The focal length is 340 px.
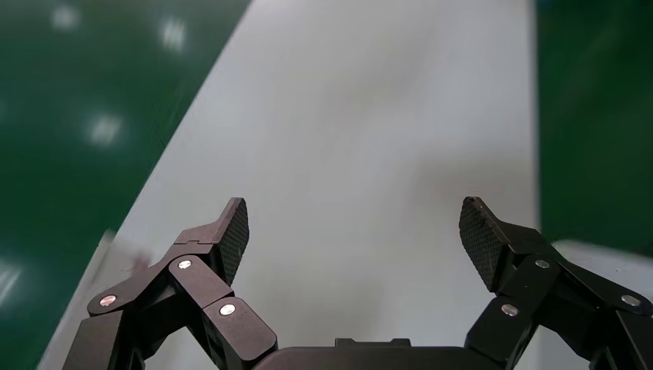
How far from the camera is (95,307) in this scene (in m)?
0.089

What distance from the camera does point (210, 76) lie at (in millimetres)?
560

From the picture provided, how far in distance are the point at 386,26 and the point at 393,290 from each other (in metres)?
0.476

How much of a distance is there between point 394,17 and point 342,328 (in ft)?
1.827

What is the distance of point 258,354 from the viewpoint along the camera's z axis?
73mm

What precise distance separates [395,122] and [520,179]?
8.07 inches

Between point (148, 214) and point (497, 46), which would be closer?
point (148, 214)

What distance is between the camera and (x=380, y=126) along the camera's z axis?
0.530 m

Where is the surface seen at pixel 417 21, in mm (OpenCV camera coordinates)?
(171, -316, 631)

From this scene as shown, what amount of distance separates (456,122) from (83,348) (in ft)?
1.805

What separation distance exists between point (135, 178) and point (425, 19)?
577mm

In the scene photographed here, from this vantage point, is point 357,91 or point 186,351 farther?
point 357,91

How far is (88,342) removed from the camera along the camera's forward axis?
7.8 cm

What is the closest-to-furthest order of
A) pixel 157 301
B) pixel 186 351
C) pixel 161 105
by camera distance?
1. pixel 157 301
2. pixel 186 351
3. pixel 161 105

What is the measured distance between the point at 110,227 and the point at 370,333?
37.1 centimetres

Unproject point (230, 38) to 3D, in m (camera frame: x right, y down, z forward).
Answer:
(-0.173, -0.269, 0.597)

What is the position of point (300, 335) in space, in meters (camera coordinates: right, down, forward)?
(-0.032, 0.177, 0.404)

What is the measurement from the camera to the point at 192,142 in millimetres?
508

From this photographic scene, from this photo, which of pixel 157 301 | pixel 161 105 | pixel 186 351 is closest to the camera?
pixel 157 301

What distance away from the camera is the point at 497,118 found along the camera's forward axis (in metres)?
0.543

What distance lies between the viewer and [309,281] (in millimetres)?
431

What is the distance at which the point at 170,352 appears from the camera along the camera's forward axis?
16.02 inches

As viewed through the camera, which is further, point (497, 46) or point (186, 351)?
point (497, 46)
